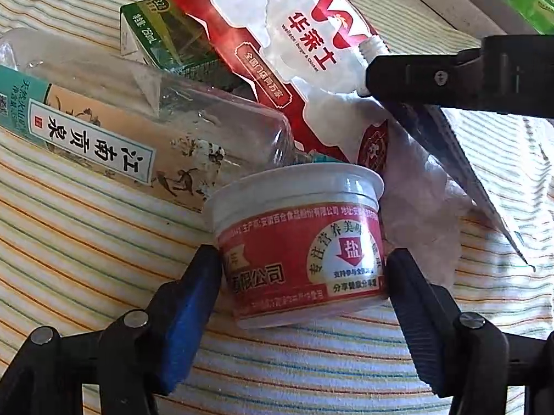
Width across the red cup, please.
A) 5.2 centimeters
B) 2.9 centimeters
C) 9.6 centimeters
A
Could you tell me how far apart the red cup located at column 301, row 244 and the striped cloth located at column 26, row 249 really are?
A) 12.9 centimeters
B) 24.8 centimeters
A
